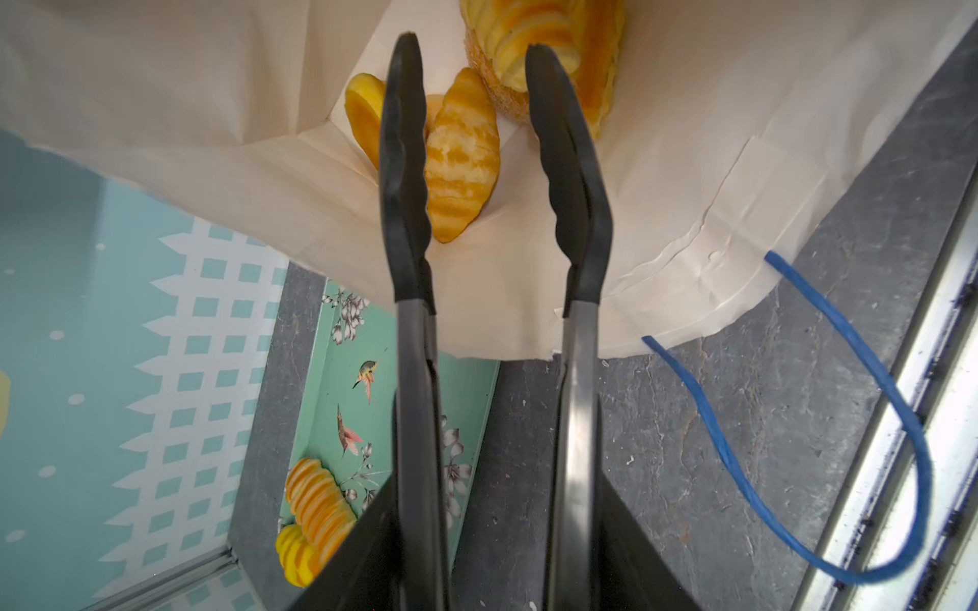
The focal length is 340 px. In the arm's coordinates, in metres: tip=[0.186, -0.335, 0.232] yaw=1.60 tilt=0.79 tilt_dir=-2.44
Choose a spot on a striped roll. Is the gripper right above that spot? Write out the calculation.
Striped roll: at (462, 158)
Spot straight below the gripper: (492, 493)
Gap right in the image ≈ -0.107 m
Gap up in the image ≈ 0.177 m
Image right, in the arm's axes = (cos(yaw), sin(yaw)) = (cos(1.60), sin(1.60)) = (-0.029, 1.000)
Image up, in the arm's axes = (-sin(yaw), cos(yaw)) = (-1.000, -0.029)
Move = gap right × image right + gap up × image up = -0.107 × (-0.029, 1.000) + 0.177 × (-1.000, -0.029) = (-0.174, -0.112) m
Target = tip + move = (0.186, -0.335) + (-0.174, -0.112) = (0.012, -0.447) m
Length of the move = √((-0.174)² + (-0.112)²) = 0.207 m
Lined up (within 0.02 m)? 0.207 ≥ 0.02, so no
